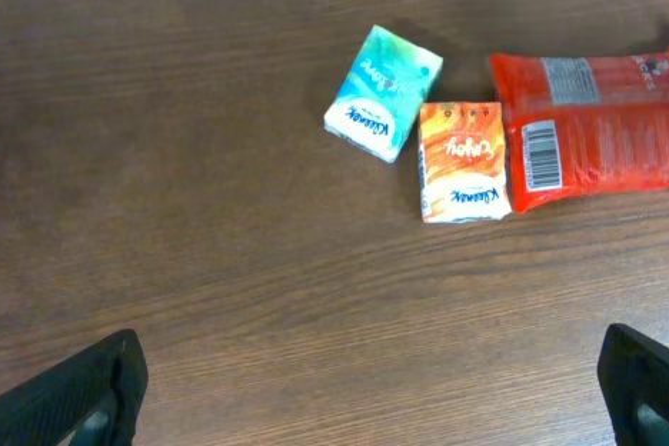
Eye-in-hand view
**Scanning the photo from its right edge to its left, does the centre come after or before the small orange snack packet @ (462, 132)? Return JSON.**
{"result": "after"}

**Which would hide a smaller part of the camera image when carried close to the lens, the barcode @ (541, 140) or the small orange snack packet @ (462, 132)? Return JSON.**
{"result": "the barcode"}

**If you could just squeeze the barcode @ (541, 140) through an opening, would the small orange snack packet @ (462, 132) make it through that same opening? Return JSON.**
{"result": "no"}

